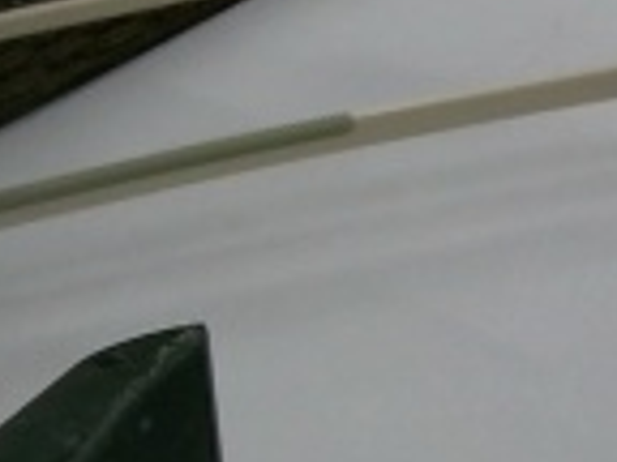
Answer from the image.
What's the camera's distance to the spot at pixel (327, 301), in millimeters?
About 305 mm.
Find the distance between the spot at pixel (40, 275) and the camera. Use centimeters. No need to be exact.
About 36 cm.
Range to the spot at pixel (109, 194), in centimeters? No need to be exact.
About 37 cm.
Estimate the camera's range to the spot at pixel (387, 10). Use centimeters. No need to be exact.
About 47 cm.
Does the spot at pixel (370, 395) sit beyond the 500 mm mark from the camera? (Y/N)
N.
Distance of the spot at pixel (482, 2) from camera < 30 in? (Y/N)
Y.
